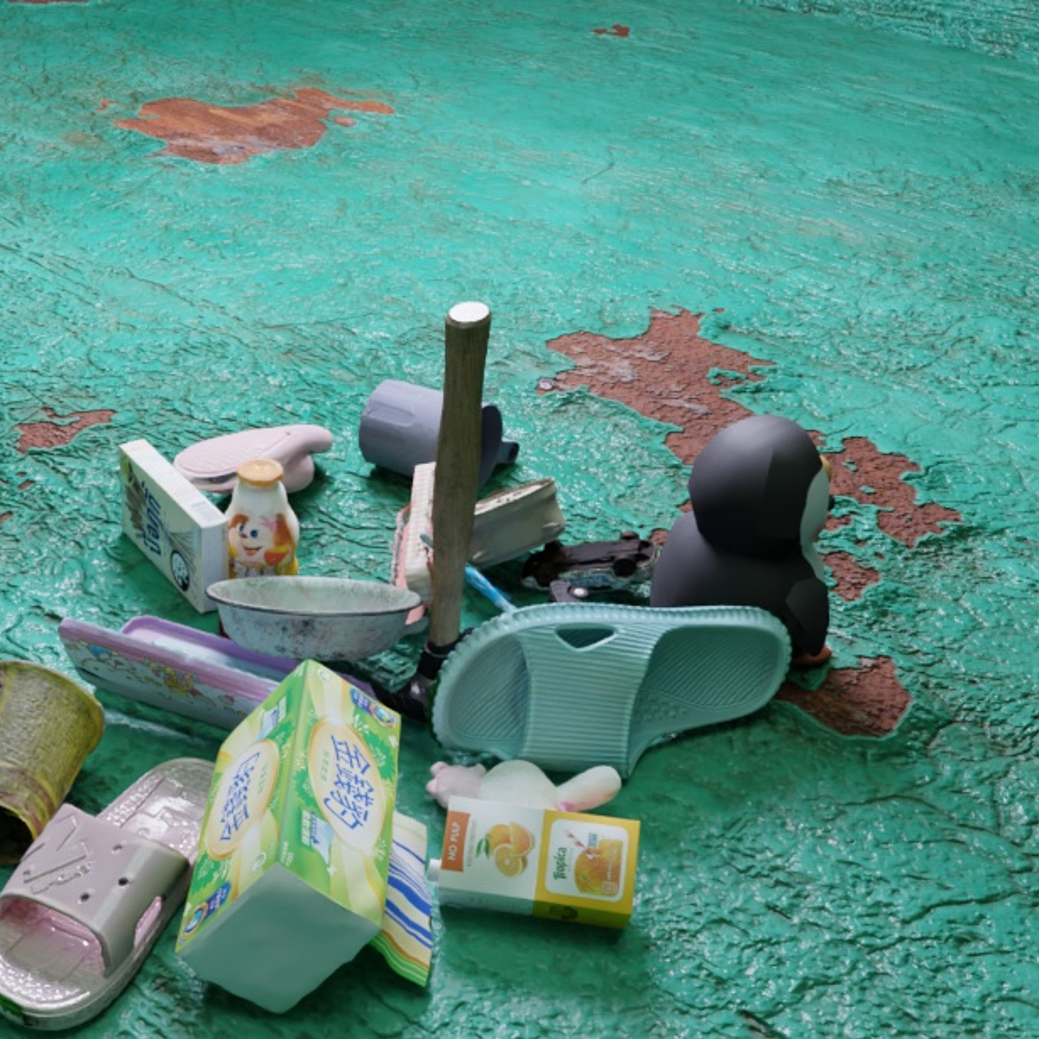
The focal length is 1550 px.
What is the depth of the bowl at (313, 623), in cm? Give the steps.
Opposite edges: (206, 597), (419, 610)
True size parallel to the image plane ≈ 15.4 cm
Apparent size = √((419 − 206)² + (610 − 597)²) = 213 px
Distance = focal length × true size ÷ apparent size = 1550 × 15.4 ÷ 213 = 112.1 cm
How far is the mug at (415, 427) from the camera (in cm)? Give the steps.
Opposite edges: (360, 416), (515, 458)
True size parallel to the image plane ≈ 14.4 cm
Apparent size = √((515 − 360)² + (458 − 416)²) = 161 px
Distance = focal length × true size ÷ apparent size = 1550 × 14.4 ÷ 161 = 138.6 cm
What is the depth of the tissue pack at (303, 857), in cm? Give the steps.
Opposite edges: (298, 664), (298, 1002)
True size parallel to the image plane ≈ 20.4 cm
Apparent size = 1002 − 664 = 338 px
Distance = focal length × true size ÷ apparent size = 1550 × 20.4 ÷ 338 = 93.6 cm
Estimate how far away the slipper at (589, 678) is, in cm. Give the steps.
Opposite edges: (437, 685), (777, 692)
True size parallel to the image plane ≈ 23.3 cm
Apparent size = √((777 − 437)² + (692 − 685)²) = 340 px
Distance = focal length × true size ÷ apparent size = 1550 × 23.3 ÷ 340 = 106.2 cm
